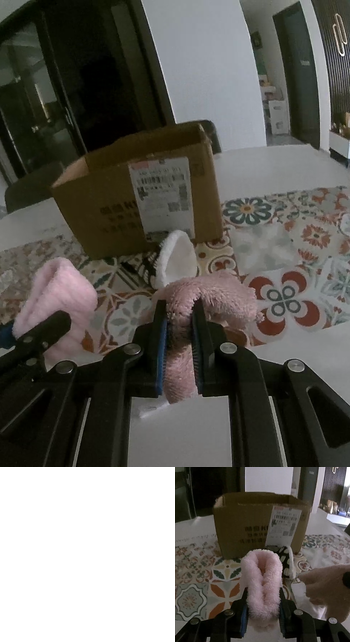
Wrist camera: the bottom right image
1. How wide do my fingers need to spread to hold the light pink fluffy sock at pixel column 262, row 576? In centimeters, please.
3.4 centimeters.
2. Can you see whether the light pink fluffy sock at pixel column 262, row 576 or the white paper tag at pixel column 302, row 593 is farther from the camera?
The white paper tag.
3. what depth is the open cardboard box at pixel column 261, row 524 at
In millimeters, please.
259 millimeters.
